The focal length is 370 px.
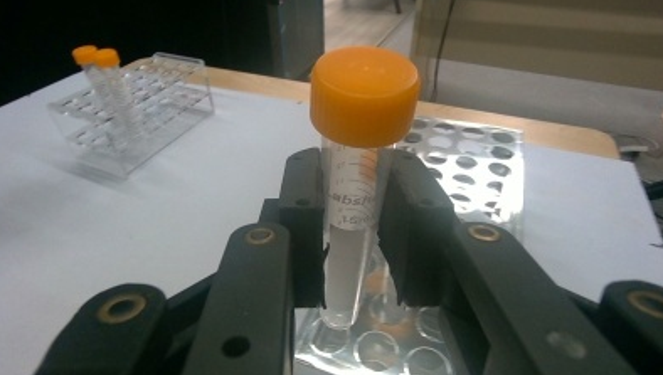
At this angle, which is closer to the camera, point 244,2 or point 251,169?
point 251,169

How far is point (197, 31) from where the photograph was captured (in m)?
1.419

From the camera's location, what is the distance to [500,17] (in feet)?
4.365

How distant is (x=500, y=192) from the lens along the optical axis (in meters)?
0.254

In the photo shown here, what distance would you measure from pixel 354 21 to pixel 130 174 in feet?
9.882

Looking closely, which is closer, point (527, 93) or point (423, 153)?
point (423, 153)

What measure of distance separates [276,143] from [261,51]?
1.287 meters

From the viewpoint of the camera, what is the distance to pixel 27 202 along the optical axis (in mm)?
358

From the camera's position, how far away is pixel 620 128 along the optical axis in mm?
1699

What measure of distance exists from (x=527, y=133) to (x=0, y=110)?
0.727 metres

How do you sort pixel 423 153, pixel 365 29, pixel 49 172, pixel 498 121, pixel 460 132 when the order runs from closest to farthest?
pixel 423 153
pixel 460 132
pixel 49 172
pixel 498 121
pixel 365 29

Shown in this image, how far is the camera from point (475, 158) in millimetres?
283

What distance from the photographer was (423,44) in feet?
4.932

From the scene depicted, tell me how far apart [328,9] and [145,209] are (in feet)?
11.098

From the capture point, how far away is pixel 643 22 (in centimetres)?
117.7

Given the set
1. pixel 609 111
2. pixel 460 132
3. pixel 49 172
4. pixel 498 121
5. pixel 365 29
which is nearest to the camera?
pixel 460 132

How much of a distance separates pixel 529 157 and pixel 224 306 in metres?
0.428

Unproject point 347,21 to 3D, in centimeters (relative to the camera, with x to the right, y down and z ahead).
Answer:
(13.3, -139.4, 303.8)

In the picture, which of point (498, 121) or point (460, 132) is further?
point (498, 121)

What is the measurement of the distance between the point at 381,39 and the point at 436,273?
284.5cm

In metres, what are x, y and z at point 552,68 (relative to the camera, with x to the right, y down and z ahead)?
(0.820, -0.444, 1.358)

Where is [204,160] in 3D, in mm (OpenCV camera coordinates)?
(-143, -30, 410)

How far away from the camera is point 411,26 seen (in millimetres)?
2927
